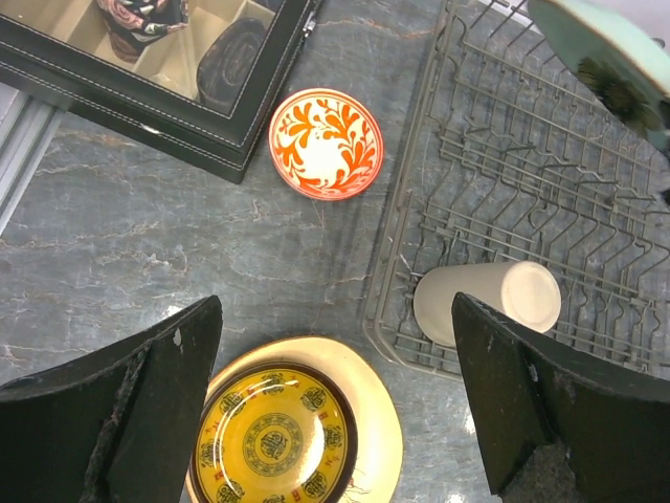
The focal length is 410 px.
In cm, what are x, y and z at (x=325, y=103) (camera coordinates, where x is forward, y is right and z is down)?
(41.8, -1.6, -15.2)

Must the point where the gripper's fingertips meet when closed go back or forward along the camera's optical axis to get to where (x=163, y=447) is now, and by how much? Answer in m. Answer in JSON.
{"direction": "back", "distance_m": 0.049}

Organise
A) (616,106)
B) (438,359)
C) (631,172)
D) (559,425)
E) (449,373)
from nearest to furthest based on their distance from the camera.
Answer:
(559,425)
(616,106)
(449,373)
(438,359)
(631,172)

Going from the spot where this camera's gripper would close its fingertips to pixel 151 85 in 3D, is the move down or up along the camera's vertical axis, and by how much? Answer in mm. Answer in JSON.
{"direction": "up", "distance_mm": 159}

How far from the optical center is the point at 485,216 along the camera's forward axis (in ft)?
1.644

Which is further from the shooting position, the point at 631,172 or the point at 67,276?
the point at 631,172

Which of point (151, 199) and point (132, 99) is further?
point (151, 199)

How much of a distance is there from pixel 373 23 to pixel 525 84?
22.3 cm

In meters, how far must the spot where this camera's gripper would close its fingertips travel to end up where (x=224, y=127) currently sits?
0.258

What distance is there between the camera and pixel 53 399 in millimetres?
63

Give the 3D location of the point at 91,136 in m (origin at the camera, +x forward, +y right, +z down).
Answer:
(0.394, -0.242, -0.112)

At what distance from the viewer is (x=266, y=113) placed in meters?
0.387

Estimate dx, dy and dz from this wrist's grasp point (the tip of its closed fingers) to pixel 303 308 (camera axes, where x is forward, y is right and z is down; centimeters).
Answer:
(27.2, -3.7, 3.9)

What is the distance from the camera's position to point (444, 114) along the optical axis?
1.672ft

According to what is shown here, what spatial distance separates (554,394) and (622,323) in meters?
0.563

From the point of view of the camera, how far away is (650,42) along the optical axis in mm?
263

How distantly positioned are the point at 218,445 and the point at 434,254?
297mm

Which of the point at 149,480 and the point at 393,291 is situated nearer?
the point at 149,480

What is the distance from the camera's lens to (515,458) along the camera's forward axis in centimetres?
9.5

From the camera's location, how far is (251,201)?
426 millimetres

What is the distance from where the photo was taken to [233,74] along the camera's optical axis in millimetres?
366

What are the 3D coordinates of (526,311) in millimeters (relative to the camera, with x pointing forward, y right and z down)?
(327, 148, 47)

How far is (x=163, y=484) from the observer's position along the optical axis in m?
0.101

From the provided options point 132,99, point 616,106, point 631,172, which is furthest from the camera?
point 631,172

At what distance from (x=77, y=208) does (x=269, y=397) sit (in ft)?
0.826

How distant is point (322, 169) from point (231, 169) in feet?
0.322
